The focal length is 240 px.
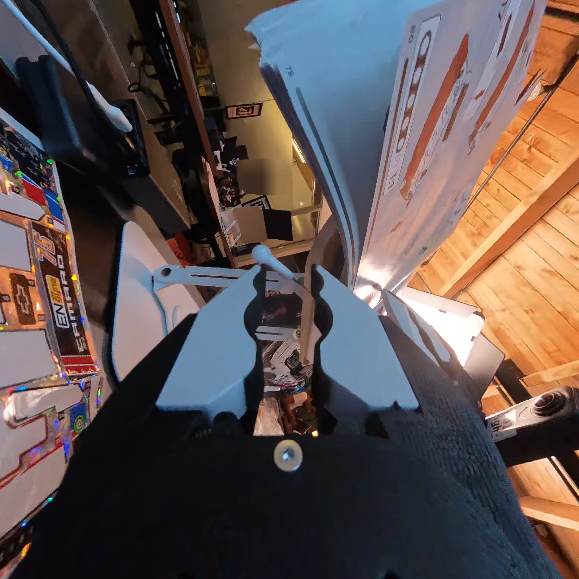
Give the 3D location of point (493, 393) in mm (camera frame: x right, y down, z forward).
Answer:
(2444, 1250, 2905)

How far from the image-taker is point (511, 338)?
2767 mm

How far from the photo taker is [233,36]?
8.643 feet

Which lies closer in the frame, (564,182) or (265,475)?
(265,475)

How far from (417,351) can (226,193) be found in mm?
2569

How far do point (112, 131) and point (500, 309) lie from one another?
369.9cm

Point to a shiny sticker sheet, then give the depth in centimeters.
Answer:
(34, 282), 11.7 centimeters

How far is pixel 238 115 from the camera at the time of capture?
2113 mm

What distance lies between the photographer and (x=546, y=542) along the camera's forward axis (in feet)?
9.628

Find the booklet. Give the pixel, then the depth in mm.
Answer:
(338, 131), 112 mm

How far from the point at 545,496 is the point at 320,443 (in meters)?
4.714

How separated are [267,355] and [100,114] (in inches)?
19.48

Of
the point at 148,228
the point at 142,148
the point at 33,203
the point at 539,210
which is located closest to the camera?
the point at 33,203

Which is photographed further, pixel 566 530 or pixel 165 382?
pixel 566 530

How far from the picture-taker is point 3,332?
0.319 feet

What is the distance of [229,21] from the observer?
8.359 ft

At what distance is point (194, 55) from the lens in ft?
8.808

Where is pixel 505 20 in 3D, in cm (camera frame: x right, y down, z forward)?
(9.7, -12.1, 11.0)

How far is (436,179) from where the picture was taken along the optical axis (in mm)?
170
